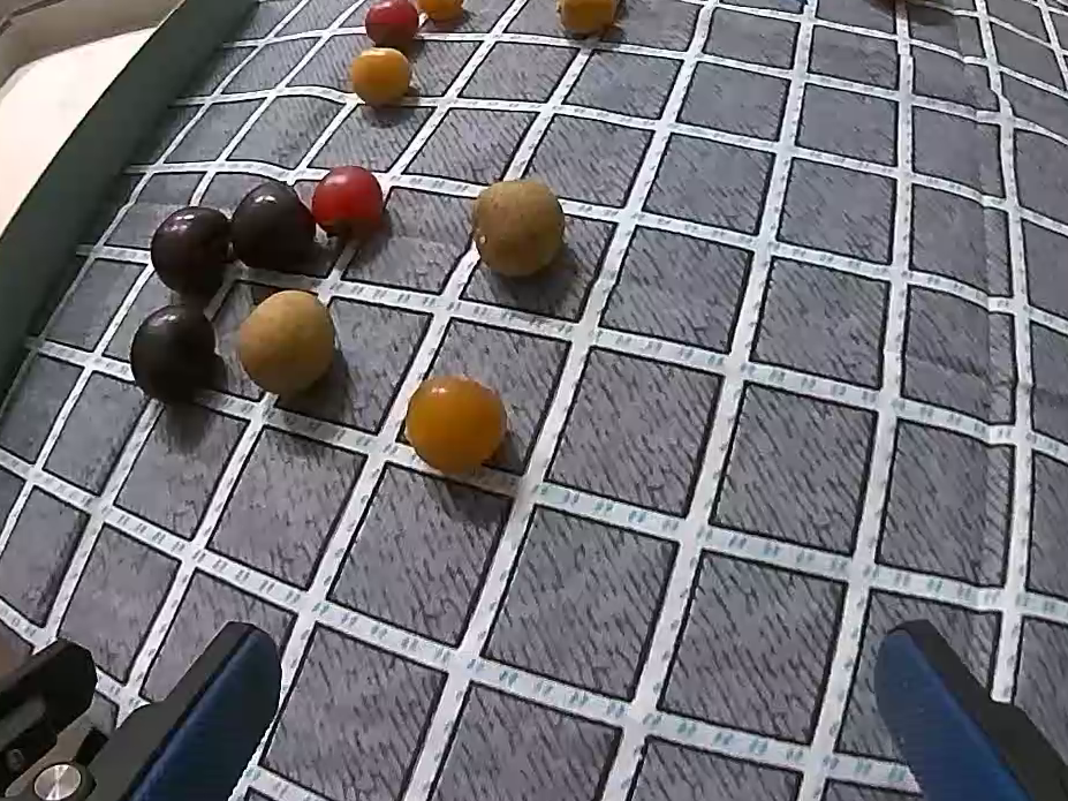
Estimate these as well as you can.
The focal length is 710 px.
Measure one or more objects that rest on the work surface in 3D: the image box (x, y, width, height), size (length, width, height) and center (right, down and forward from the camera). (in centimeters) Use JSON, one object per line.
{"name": "yellow cherry tomato", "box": [406, 376, 100, 99], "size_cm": [2.2, 1.8, 1.8], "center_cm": [-1.7, 0.8, 16.3]}
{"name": "brown round fruit", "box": [236, 290, 99, 108], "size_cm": [2.3, 2.2, 2.2], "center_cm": [-6.3, -1.3, 17.9]}
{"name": "dark purple round fruit", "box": [130, 304, 88, 97], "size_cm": [2.5, 2.3, 1.9], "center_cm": [-10.3, -1.3, 18.7]}
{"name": "brown round fruit", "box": [472, 179, 93, 98], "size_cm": [2.3, 2.0, 2.0], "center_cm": [-0.4, -4.3, 18.6]}
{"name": "red cherry tomato", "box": [311, 166, 73, 71], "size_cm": [1.9, 1.8, 1.7], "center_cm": [-5.5, -5.8, 20.4]}

